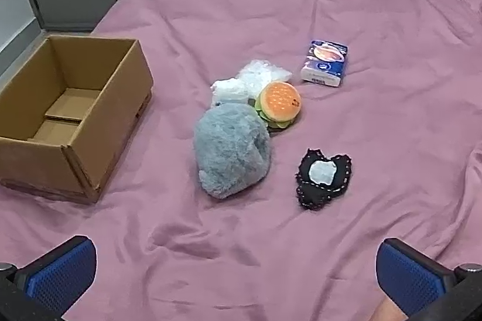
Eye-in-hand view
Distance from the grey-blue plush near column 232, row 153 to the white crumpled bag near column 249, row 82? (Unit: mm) 150 mm
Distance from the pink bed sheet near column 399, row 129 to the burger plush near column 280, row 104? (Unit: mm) 137 mm
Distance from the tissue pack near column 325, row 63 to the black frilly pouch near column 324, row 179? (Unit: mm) 188 mm
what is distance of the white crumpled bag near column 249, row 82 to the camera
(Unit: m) 0.539 m
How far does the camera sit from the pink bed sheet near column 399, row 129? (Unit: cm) 46.5 cm
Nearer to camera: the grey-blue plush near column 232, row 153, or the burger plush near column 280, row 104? the grey-blue plush
